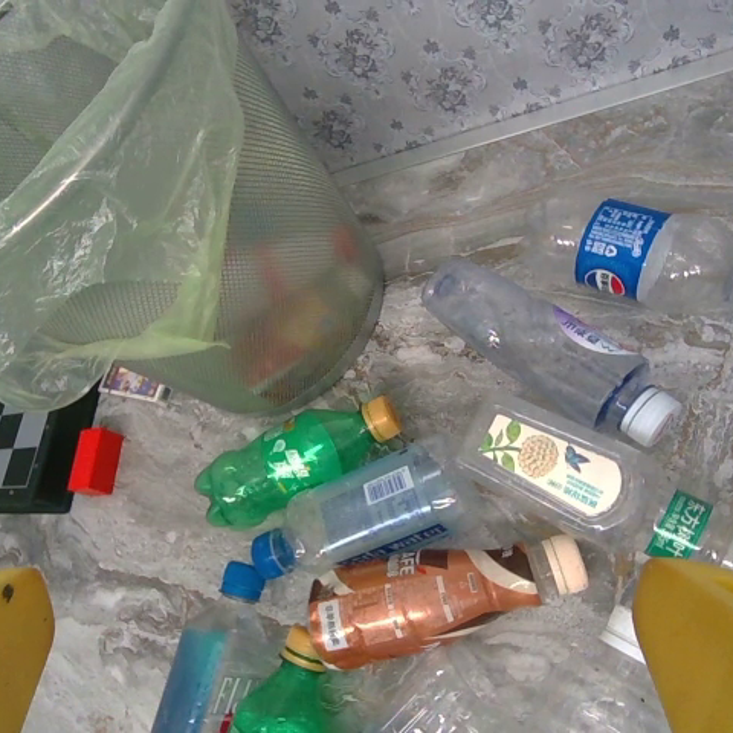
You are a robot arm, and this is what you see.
(1) Told to pick the object farther left in the photo, which should the robot choose: the brown bottle @ (403, 603) or the green soda bottle @ (251, 481)?
Solution: The green soda bottle.
(2) A speaker who always confuses left and right asks for 'the right one' of the brown bottle @ (403, 603) and the green soda bottle @ (251, 481) in this picture. Which do they actually want, the brown bottle @ (403, 603) or the green soda bottle @ (251, 481)?
Solution: The green soda bottle.
